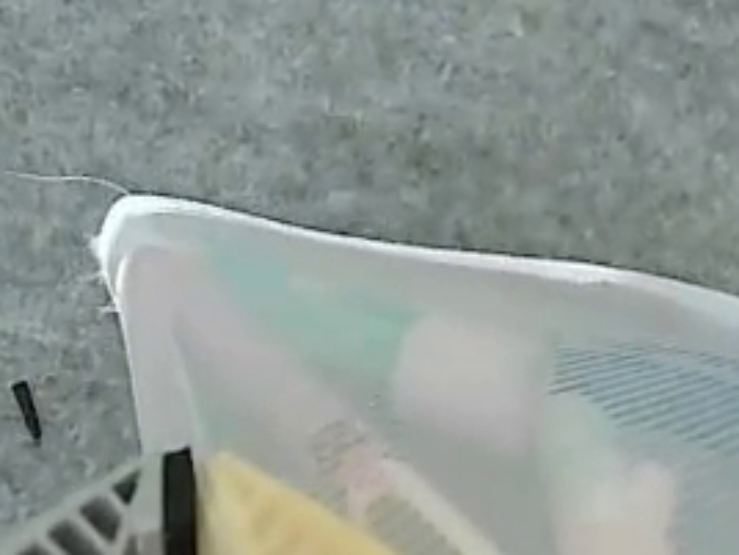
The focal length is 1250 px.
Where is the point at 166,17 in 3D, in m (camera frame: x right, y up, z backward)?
(-0.046, 0.059, -0.284)

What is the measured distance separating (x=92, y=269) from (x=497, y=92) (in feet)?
0.381

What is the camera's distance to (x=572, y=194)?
32.2 centimetres

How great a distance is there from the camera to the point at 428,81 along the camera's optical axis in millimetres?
311

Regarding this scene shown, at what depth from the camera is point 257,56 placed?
292 millimetres

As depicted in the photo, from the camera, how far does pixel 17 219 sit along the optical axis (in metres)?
0.257

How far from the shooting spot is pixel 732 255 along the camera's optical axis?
34.0 centimetres

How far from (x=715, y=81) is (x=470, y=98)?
7.8 cm

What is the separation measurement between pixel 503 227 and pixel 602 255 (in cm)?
2.9

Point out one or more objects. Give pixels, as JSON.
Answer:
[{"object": "translucent white mesh pouch", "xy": [696, 445]}]

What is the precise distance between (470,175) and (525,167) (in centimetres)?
1.6

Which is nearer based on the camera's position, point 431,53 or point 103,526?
point 103,526

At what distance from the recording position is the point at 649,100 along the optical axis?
0.341 metres

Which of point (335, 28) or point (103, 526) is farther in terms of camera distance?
point (335, 28)

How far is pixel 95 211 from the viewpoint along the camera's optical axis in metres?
0.266

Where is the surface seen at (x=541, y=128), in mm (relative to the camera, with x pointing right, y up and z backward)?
(43, 38, -323)

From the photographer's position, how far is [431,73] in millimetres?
312
